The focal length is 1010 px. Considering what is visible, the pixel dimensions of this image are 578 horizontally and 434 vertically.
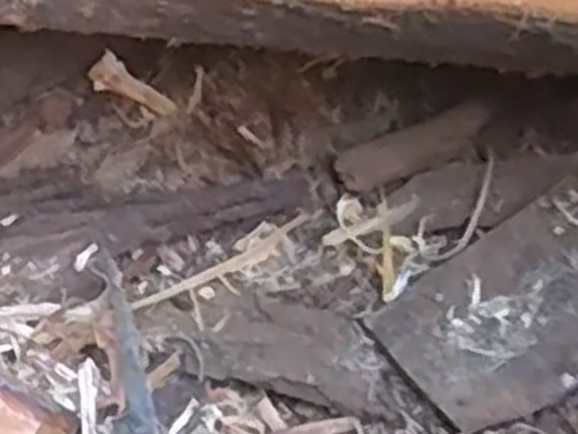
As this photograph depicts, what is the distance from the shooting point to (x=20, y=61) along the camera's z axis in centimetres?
94.2

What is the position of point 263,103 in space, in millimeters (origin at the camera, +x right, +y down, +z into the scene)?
(-26, -109, 990)

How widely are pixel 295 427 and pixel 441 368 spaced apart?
0.429ft

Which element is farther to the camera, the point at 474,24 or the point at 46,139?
the point at 46,139

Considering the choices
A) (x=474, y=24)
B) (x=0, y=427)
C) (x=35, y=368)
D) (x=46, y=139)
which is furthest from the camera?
(x=46, y=139)

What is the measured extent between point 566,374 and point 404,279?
15.7 centimetres

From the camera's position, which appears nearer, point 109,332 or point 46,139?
point 109,332

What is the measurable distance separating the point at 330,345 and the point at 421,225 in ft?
0.477

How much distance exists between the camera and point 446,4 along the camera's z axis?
735 mm

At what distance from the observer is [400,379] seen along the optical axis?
869 millimetres

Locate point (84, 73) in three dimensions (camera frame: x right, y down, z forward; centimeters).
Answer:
(-19.3, -13.5, 95.3)

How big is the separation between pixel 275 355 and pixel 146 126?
255mm

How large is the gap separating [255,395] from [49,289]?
0.200 m

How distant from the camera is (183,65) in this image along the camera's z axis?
98.9 cm

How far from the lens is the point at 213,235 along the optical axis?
0.909 m

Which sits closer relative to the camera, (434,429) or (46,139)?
(434,429)

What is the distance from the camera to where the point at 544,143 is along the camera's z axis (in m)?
0.983

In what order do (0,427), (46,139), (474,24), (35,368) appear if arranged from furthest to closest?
(46,139), (35,368), (474,24), (0,427)

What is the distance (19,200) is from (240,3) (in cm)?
30.9

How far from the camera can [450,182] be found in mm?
960

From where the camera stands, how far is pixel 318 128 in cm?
98.9

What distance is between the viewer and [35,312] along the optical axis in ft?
2.794

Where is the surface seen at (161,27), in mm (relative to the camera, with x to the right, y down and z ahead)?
(-94, -138, 746)
